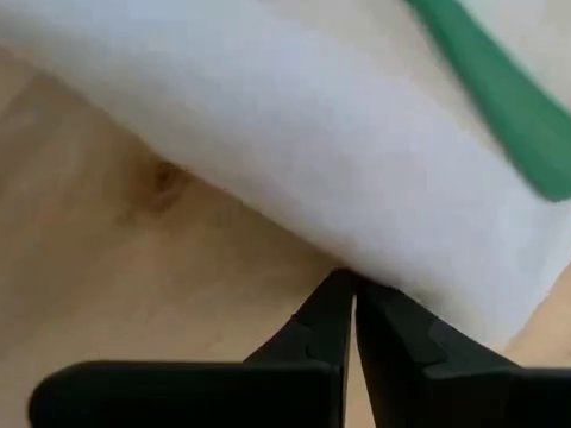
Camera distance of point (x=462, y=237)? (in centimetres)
Approximately 10.2 centimetres.
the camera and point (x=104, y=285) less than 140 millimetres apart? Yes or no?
Yes.
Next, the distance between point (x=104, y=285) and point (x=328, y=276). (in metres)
Approximately 0.054 metres.
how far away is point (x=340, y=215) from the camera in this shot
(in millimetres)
Approximately 91 millimetres.
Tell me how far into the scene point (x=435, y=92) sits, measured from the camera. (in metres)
Approximately 0.090 metres.
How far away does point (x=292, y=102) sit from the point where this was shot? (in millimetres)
Approximately 80 millimetres.
